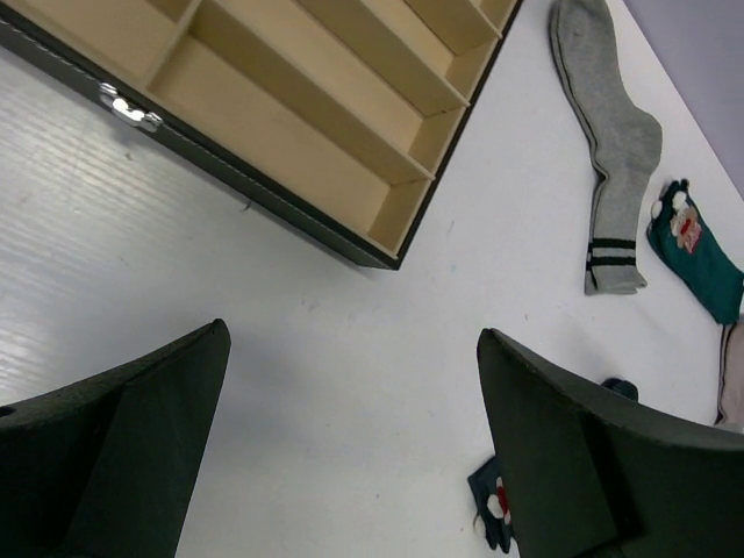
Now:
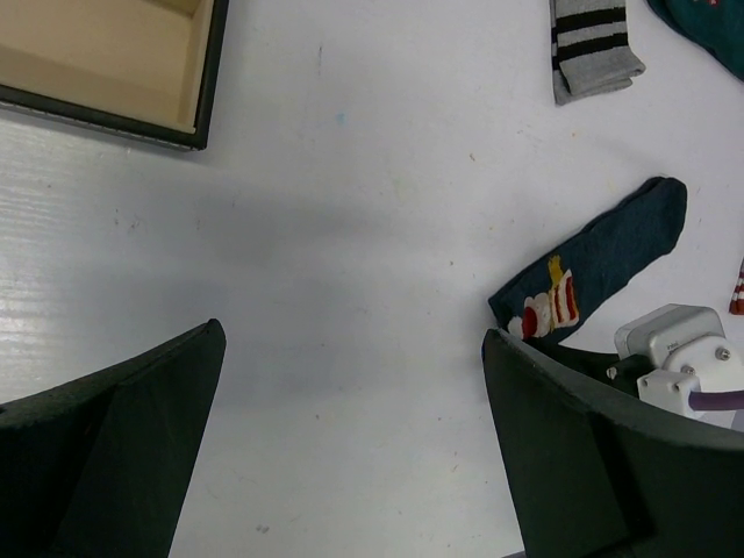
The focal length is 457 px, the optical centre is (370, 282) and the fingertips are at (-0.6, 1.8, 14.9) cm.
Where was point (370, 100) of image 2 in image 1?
[472, 261]
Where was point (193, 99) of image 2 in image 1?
[401, 239]
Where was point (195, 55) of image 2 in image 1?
[405, 213]
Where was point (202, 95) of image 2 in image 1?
[407, 238]
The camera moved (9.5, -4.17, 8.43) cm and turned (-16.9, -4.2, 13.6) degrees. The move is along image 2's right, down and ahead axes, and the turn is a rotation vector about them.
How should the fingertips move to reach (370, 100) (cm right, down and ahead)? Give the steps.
Match in image 1: (472, 261)
Lens distortion: small
With the camera's turn undone = (472, 261) rotated by (16.9, 4.2, -13.6) degrees = (491, 89)
Shift in x = 491 - 370 = 121 px
Pixels from centre = 491 - 370 = 121 px
Depth = (focal length × move right - pixels from centre × move ahead) / shift = (457 × 9.5 - 121 × 8.43) / 121 = (4341.5 - 1020.03) / 121 = 3321.47 / 121 = 27.5 cm
Right of the camera = (x - centre x) × depth / focal length = (370 - 370) × 27.5 / 457 = 0.0 cm
Down from the camera = (y - centre y) × depth / focal length = (100 - 282) × 27.5 / 457 = -11.0 cm
From the fingertips = (right, down, depth) - fingertips = (0.0, -11.0, 27.5) - (-0.6, 1.8, 14.9) = (0.6, -12.8, 12.6) cm
If I closed now, would that point be between the fingertips? no
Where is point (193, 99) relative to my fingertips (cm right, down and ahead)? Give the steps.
Match in image 1: (401, 239)
Lens distortion: small
With the camera's turn undone = (401, 239) rotated by (16.9, 4.2, -13.6) degrees = (410, 84)
Shift in x = 410 - 193 = 217 px
Pixels from centre = 410 - 370 = 40 px
Depth = (focal length × move right - pixels from centre × move ahead) / shift = (457 × 9.5 - 40 × 8.43) / 217 = (4341.5 - 337.2) / 217 = 4004.3 / 217 = 18.5 cm
Right of the camera = (x - centre x) × depth / focal length = (193 - 370) × 18.5 / 457 = -7.2 cm
Down from the camera = (y - centre y) × depth / focal length = (99 - 282) × 18.5 / 457 = -7.4 cm
From the fingertips = (right, down, depth) - fingertips = (-7.2, -7.4, 18.5) - (-0.6, 1.8, 14.9) = (-6.6, -9.2, 3.6) cm
If I closed now, would that point be between the fingertips? no
